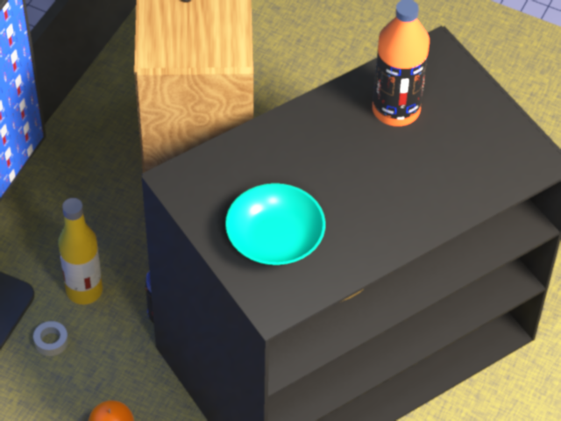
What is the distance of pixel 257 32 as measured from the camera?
3.11m

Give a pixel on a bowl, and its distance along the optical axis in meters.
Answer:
(275, 224), 2.293 meters

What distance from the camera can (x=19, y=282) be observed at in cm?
276.6

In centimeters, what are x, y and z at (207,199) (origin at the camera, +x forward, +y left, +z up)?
(232.0, 10.0, 1.5)

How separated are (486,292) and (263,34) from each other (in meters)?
0.76

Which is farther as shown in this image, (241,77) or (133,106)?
(133,106)

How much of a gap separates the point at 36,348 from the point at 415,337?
2.013 ft

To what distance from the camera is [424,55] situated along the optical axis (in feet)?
7.55

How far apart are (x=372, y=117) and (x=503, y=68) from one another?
721 mm

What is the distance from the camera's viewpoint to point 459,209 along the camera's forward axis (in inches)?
91.23

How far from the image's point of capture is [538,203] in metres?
2.50

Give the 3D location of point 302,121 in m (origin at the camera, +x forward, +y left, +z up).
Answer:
(2.404, -0.032, 0.126)

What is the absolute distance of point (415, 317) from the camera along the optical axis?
256.6cm

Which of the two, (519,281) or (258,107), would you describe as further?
(258,107)

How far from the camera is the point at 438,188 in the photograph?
233.8cm

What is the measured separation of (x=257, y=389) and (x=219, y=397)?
0.20 metres

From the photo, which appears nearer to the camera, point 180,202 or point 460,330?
point 180,202

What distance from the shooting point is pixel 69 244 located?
103.63 inches
